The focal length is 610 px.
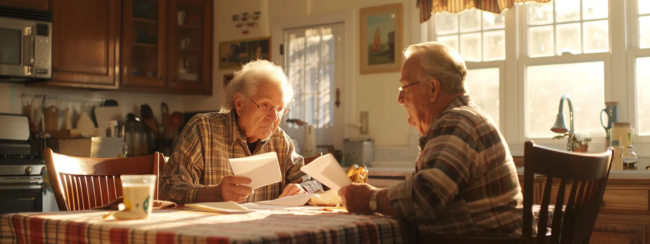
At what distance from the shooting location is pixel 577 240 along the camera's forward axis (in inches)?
59.2

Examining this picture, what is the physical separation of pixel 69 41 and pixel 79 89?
0.50 meters

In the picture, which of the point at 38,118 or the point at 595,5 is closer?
the point at 595,5

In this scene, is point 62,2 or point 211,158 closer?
point 211,158

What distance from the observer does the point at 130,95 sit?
17.2 feet

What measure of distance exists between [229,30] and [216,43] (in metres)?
0.17

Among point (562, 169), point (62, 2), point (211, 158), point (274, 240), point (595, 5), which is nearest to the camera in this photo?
point (274, 240)

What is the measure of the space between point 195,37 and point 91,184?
3448 millimetres

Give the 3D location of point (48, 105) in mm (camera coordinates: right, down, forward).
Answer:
(-2186, -130, 4793)

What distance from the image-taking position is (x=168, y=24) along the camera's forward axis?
509 centimetres

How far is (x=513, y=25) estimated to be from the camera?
4004 millimetres

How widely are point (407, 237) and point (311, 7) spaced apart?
3.58 m

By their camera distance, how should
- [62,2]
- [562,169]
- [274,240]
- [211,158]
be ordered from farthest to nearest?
[62,2]
[211,158]
[562,169]
[274,240]

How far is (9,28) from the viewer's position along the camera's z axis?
4180 millimetres

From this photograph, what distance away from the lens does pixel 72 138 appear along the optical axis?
470 centimetres

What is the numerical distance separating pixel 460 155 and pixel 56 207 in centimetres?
368

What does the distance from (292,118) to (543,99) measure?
6.24 feet

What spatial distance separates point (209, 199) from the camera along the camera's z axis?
1868 mm

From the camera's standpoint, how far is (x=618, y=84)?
3.67 meters

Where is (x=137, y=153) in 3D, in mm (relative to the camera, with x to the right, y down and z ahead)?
(-1564, 258, 5059)

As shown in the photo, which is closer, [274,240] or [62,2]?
[274,240]

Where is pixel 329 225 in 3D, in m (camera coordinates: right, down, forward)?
(0.01, 0.22, 1.27)

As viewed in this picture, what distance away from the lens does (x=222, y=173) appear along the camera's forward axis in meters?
2.18
